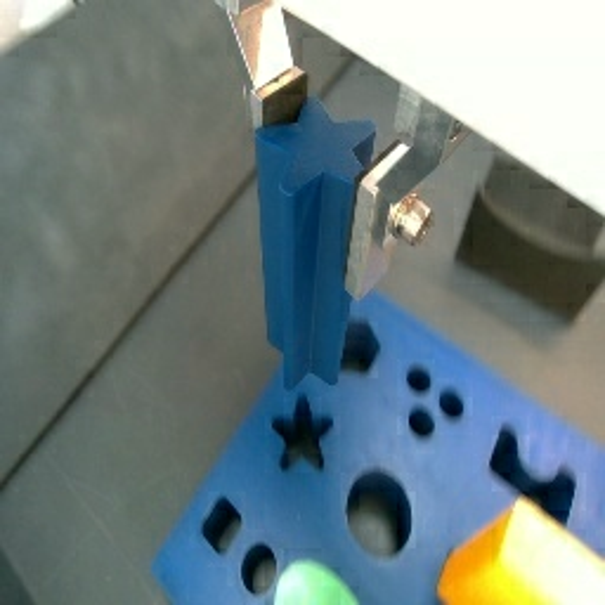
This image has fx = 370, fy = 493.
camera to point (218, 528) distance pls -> It's roughly 278 millimetres from the lens.
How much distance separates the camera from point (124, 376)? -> Estimated at 361 millimetres.
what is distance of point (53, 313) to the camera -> 340 millimetres.
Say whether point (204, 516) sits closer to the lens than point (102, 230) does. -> yes
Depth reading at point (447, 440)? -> It's about 265 millimetres away.
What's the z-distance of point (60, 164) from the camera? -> Estimated at 346 millimetres.
